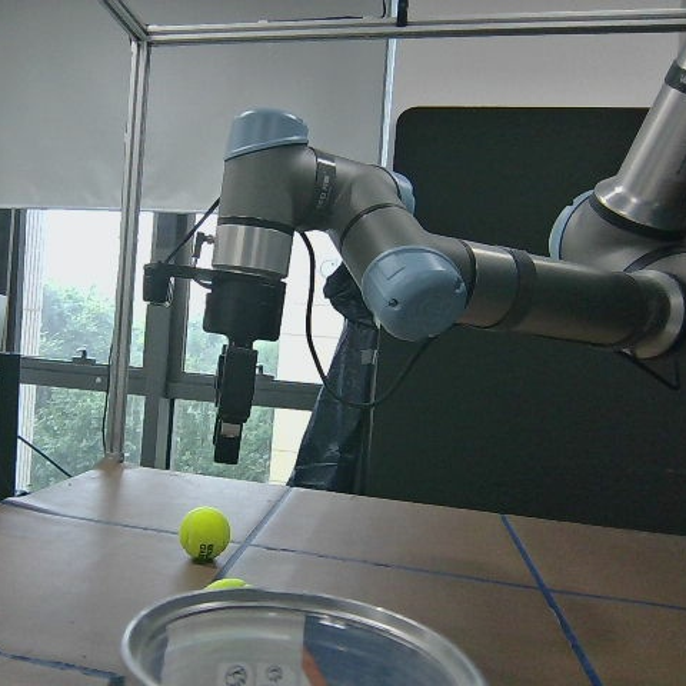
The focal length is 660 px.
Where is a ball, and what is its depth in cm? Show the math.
Pixel: (206, 528)
Edge pixels: (185, 551), (222, 515)
Size in the image = √((222 - 185)² + (551 - 515)²) = 52 px
Physical size ≈ 6.5 cm
Depth = focal length · physical size / size in the image = 660 · 6.5 / 52 = 82.5 cm
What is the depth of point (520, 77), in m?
2.321
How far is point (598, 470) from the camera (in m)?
1.998
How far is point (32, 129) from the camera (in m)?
2.737
